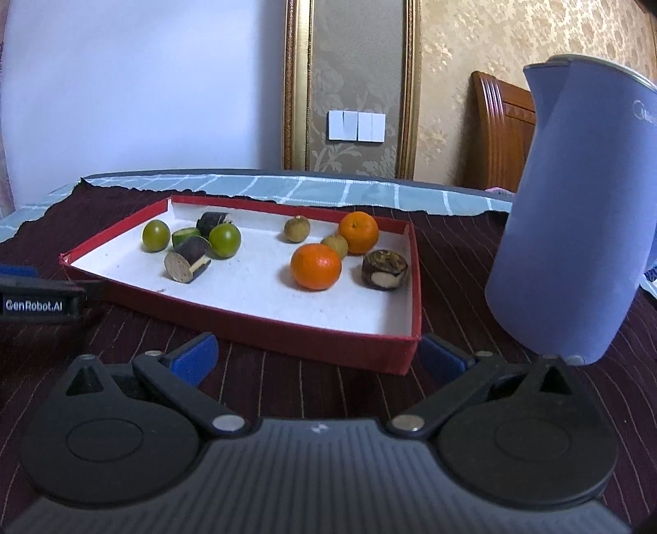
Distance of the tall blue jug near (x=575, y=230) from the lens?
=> 15.2 centimeters from the camera.
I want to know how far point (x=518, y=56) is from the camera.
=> Around 80.1 centimeters.
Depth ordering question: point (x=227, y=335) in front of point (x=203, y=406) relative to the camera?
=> no
